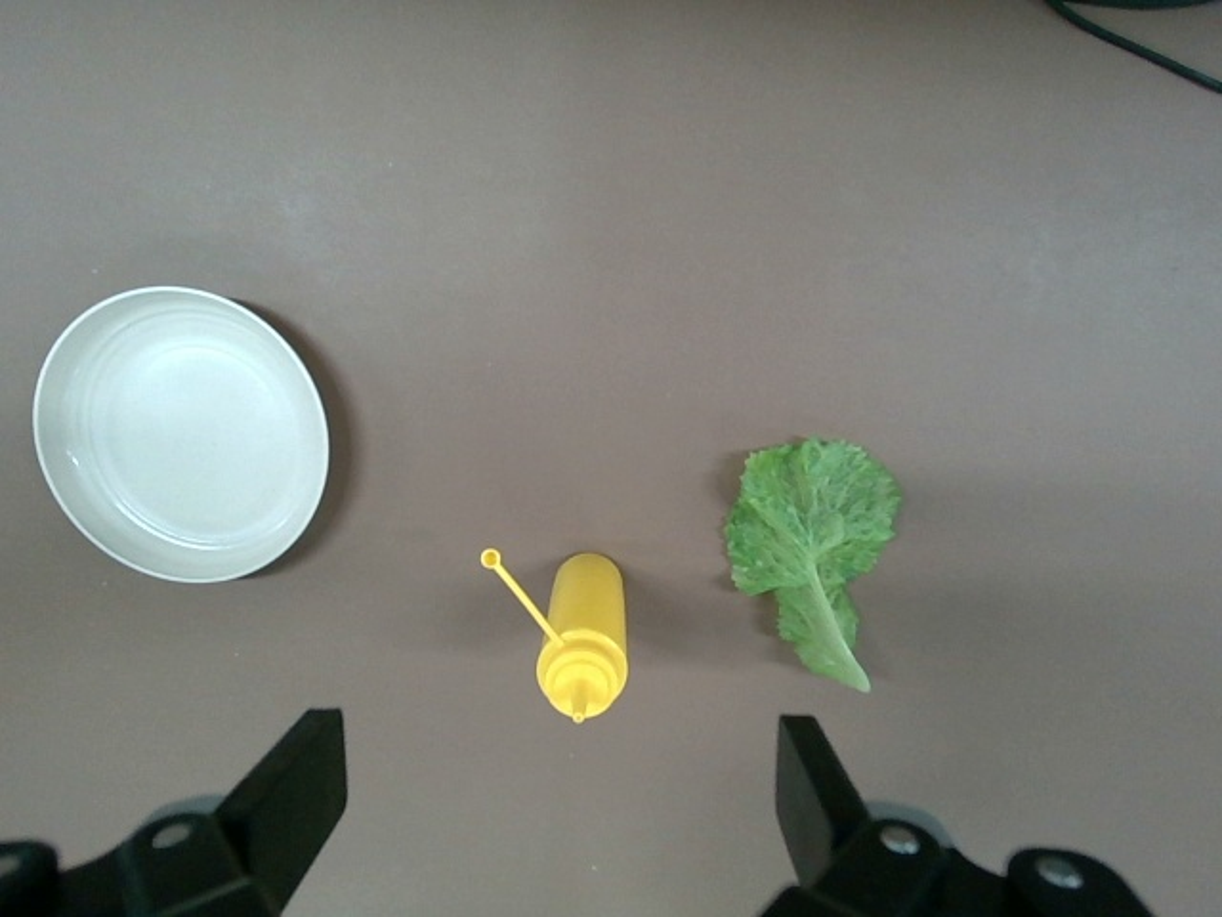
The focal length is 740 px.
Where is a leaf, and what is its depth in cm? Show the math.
Position in the image: (812, 514)
Opposite edges: (791, 643), (825, 441)
Size in pixels = sqrt((825 - 791)^2 + (643 - 441)^2) = 205 px
Actual size ≈ 14.1 cm
Distance from the camera = focal length * actual size / size in pixels = 740 * 14.1 / 205 = 50.9 cm
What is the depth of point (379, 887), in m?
0.577
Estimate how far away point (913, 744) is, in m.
0.540
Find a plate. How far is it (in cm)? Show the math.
Position in the image: (180, 421)
Opposite edges: (35, 434), (327, 434)
Size in pixels = 327 - 35 = 292 px
Actual size ≈ 20.0 cm
Distance from the camera = focal length * actual size / size in pixels = 740 * 20.0 / 292 = 50.7 cm
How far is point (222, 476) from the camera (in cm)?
51.3
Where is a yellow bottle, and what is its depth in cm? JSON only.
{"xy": [583, 658], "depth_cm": 37.8}
